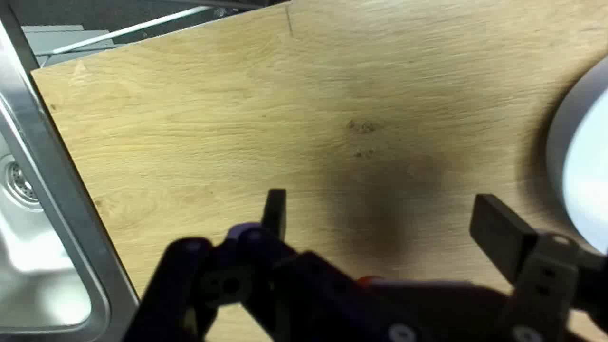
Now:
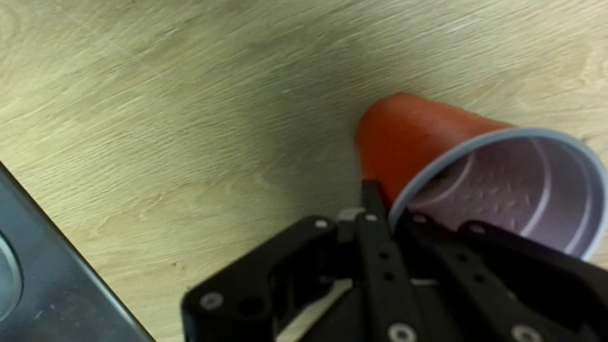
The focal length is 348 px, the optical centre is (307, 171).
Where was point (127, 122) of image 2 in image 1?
hidden
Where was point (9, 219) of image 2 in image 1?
[115, 291]
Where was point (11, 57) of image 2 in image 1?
[146, 220]
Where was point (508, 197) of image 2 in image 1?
out of view
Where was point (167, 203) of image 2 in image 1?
hidden
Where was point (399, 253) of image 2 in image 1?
on the gripper
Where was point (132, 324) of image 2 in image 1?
out of view
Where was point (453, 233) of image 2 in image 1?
on the gripper
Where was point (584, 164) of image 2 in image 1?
out of view
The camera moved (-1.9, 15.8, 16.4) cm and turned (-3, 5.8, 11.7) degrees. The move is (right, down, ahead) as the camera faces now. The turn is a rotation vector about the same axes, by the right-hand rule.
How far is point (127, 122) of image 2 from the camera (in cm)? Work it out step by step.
Same point in image 1: hidden, so can't triangulate
Estimated depth ≈ 25.9 cm
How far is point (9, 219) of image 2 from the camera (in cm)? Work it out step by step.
Same point in image 1: (115, 291)
Lens distortion: small
Corrected for the turn = (115, 291) rotated by (3, -5.8, -11.7) degrees = (99, 319)
Disparity in y = 319 − 219 = 100 px
Pixels from centre = 319 − 171 = 148 px
Depth = (focal length × move down − pixels from centre × move ahead) ÷ disparity = (348 × 15.8 − 148 × 16.4) ÷ 100 = (5498.4 − 2427.2) ÷ 100 = 3071.2 ÷ 100 = 30.7 cm
